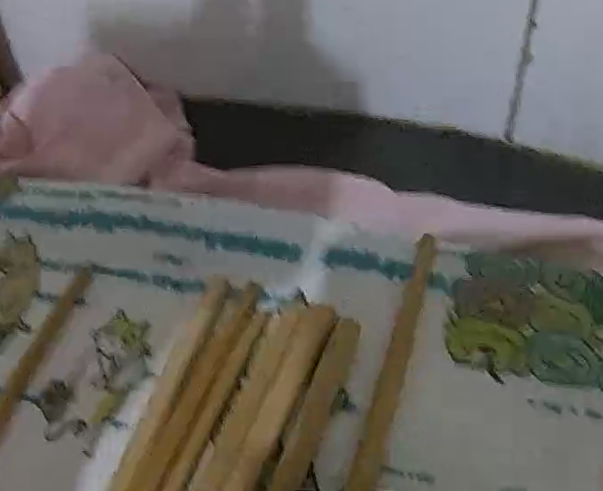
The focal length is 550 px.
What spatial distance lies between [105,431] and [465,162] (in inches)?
6.04

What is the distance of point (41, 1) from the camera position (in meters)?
0.215

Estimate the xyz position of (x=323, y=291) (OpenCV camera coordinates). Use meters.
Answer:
(0.006, 0.013, 0.153)

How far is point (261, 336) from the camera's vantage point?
0.471 feet

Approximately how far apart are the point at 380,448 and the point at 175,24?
182 millimetres

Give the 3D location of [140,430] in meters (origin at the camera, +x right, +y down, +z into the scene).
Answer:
(-0.042, 0.046, 0.130)

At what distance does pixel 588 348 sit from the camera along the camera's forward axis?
0.440ft

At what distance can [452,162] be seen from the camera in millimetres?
197

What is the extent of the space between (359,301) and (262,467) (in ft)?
0.174

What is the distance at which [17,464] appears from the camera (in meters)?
0.130

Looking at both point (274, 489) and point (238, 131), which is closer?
point (274, 489)

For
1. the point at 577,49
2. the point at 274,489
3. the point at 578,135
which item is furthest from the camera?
the point at 578,135

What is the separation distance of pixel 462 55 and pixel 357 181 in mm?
64

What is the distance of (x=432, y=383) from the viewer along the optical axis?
134 millimetres

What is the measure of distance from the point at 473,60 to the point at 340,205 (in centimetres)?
7.6

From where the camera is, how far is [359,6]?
18.4 centimetres

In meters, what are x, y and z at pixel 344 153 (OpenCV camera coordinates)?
(0.016, -0.035, 0.204)

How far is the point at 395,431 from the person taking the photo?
12.7 centimetres

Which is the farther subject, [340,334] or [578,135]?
[578,135]

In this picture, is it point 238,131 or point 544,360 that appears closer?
point 544,360

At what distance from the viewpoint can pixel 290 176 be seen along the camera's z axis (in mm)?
180

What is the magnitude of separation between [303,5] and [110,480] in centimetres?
17.0

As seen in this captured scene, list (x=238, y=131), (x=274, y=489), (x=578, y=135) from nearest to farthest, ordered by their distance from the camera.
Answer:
(x=274, y=489) < (x=578, y=135) < (x=238, y=131)
